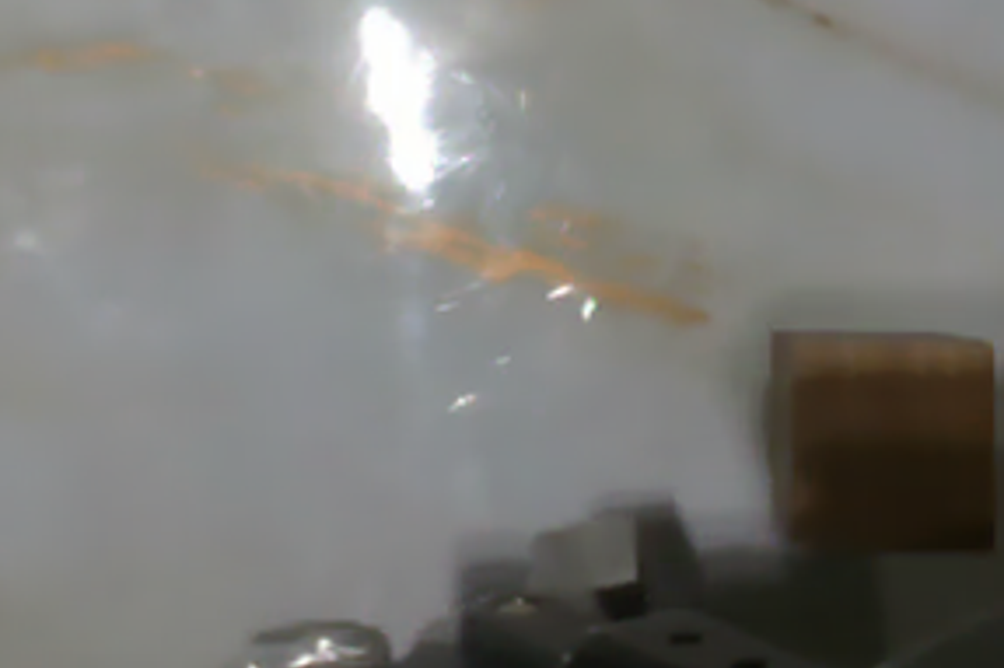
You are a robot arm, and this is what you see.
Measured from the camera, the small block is 23 cm away.
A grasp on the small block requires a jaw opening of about 3 cm.
